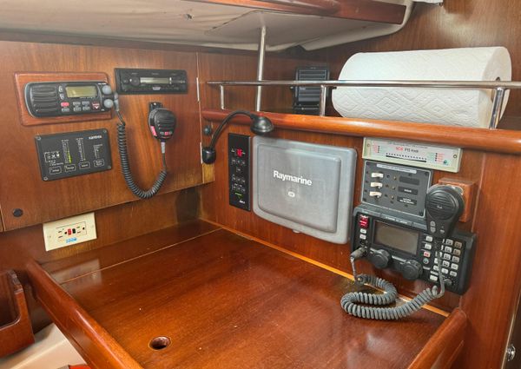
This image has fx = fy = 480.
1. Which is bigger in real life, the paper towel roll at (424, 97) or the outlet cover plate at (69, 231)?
The paper towel roll.
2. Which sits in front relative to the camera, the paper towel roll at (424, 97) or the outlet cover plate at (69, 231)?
The paper towel roll.
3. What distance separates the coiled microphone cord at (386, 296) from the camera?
Around 78.3 centimeters.
